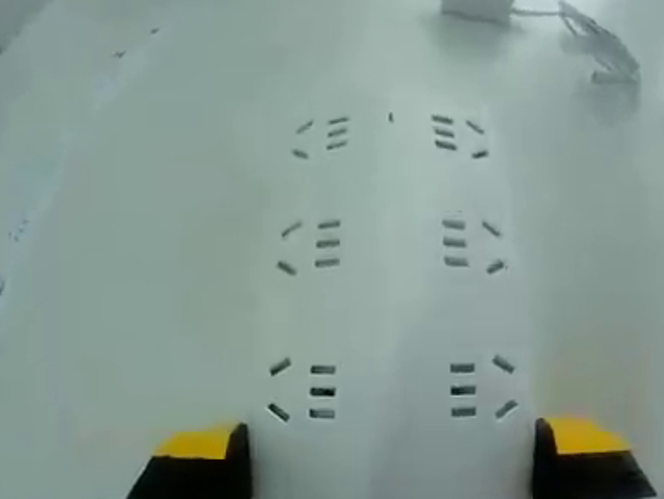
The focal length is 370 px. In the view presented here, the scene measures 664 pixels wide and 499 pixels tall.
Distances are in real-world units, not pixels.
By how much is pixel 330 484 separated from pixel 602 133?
0.688 feet

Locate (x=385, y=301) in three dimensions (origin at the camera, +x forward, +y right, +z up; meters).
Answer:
(0.106, 0.016, -0.015)

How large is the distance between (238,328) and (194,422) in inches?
1.63

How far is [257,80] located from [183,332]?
0.443 feet

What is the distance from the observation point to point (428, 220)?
0.115 m

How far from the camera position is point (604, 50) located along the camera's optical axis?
17.7 cm

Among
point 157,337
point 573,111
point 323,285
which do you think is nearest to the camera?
point 323,285

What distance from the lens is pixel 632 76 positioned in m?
0.167

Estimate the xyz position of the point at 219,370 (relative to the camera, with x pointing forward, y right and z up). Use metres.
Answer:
(0.128, -0.043, -0.045)

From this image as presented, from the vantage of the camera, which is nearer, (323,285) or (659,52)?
(323,285)

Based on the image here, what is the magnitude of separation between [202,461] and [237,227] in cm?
9.3

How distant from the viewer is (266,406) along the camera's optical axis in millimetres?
104

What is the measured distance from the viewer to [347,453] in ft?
0.299

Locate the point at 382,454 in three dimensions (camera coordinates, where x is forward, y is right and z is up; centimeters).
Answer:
(8.9, 1.2, -5.7)

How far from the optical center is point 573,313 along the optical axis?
0.121 m

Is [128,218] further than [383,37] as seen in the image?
No

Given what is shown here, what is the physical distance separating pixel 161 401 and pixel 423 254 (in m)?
0.115

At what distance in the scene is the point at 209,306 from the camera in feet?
0.454

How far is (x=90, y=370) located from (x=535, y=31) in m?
0.327

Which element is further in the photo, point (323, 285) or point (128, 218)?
point (128, 218)

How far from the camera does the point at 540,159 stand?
0.490ft

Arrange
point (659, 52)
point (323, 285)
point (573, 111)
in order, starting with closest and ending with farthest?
point (323, 285)
point (573, 111)
point (659, 52)

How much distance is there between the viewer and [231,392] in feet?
0.405
